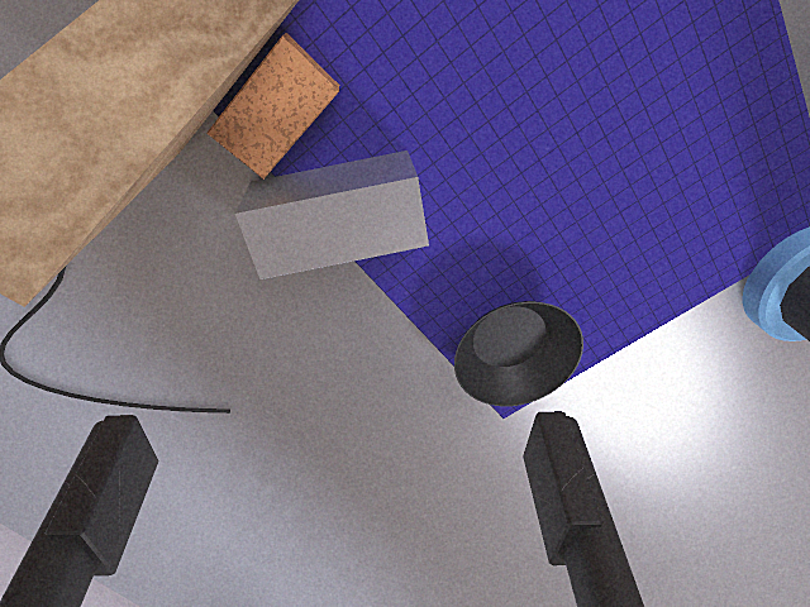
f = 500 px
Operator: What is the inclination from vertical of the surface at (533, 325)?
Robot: approximately 90°
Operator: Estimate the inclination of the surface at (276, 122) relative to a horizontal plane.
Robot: approximately 0°
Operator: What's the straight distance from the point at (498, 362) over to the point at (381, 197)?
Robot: approximately 18 centimetres
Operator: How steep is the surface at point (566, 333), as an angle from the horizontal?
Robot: approximately 53°
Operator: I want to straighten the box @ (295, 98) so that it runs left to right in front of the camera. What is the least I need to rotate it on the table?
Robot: approximately 45°
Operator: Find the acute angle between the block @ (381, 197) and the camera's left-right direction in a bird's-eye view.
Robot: approximately 10°
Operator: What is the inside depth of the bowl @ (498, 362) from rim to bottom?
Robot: approximately 2 centimetres
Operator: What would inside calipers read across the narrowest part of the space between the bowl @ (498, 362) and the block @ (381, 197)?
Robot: approximately 7 centimetres
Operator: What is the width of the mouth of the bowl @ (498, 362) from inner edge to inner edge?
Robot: approximately 9 centimetres
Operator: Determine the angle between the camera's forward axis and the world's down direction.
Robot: approximately 32°
